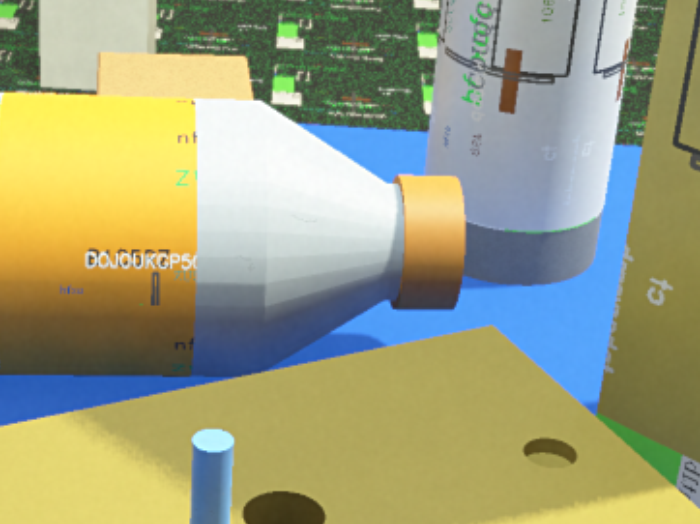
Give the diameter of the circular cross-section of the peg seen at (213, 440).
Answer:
about 0.006 m
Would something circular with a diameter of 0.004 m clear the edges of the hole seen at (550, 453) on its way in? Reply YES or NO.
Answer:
YES
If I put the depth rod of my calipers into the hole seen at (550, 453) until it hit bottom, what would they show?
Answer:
about 0.003 m
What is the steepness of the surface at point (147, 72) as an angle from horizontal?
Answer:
about 0 degrees
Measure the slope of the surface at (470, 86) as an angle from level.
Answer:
about 90 degrees
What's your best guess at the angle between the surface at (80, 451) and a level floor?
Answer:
about 0 degrees
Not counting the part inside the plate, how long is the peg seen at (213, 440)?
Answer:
about 0.032 m
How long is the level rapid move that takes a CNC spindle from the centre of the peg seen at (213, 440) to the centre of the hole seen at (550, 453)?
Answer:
about 0.076 m
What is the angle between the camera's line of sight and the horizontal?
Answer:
about 28 degrees
